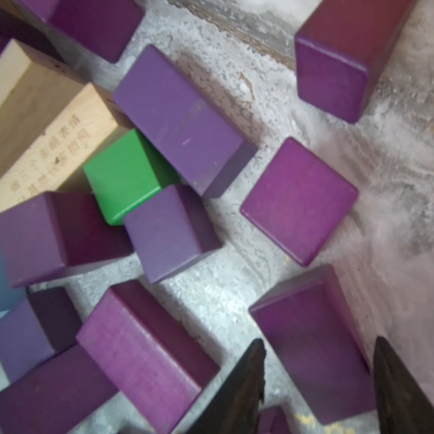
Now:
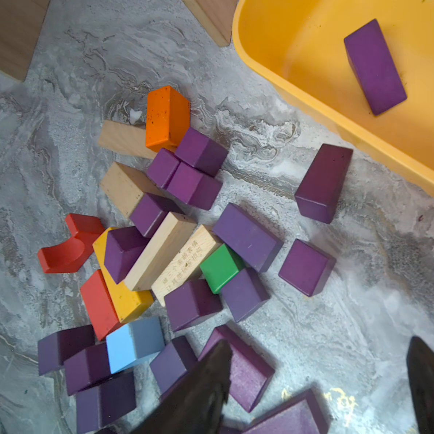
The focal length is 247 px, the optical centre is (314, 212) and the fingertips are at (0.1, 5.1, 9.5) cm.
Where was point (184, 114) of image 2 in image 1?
out of view
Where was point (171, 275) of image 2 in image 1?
[26, 176]
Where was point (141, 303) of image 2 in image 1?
out of view
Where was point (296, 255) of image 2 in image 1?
[280, 173]
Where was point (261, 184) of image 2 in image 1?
[223, 23]
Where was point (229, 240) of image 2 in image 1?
[145, 124]
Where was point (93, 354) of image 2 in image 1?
out of view
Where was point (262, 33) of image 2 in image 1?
out of view
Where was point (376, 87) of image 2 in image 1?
out of view
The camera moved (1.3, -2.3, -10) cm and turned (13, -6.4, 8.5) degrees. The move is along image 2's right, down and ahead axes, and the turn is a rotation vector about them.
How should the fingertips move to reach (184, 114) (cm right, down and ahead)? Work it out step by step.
Match in image 1: out of view, so can't triangulate
Depth ≈ 26.7 cm
Right of the camera ≈ -14.1 cm
Down from the camera ≈ -9.9 cm
Offset = (right, down, depth) − fingertips = (-14.1, -9.9, 26.7) − (0.1, 5.1, 9.5) = (-14.2, -15.0, 17.2) cm
Between the fingers? no
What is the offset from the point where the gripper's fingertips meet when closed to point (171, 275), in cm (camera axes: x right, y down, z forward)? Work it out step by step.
Match in image 1: (26, 176)
Lens distortion: small
With the camera's turn undone = (26, 176) rotated by (-13, 6.4, -8.5) degrees = (83, 270)
Parallax in x = 83 − 171 = -88 px
Pixels from centre = 83 − 314 = -231 px
Depth = (focal length × move right − pixels from centre × move ahead) ÷ parallax = (247 × 1.3 − (-231) × (-10)) ÷ (-88) = (321.1 − 2310) ÷ (-88) = -1988.9 ÷ (-88) = 22.6 cm
Right of the camera ≈ -13.2 cm
Down from the camera ≈ 5.4 cm
Offset = (right, down, depth) − fingertips = (-13.2, 5.4, 22.6) − (0.1, 5.1, 9.5) = (-13.3, 0.3, 13.1) cm
Between the fingers? no
